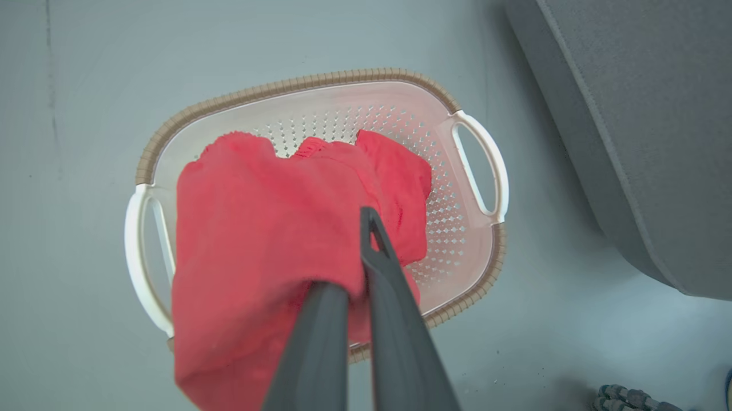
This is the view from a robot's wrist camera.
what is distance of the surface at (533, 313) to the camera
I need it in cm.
About 41 cm
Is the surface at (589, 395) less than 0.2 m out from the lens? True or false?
False
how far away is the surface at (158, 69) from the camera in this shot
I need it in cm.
About 38 cm
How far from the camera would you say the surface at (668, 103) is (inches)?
About 11 in
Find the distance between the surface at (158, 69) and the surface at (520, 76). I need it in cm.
About 58 cm
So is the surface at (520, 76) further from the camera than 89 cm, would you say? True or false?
False
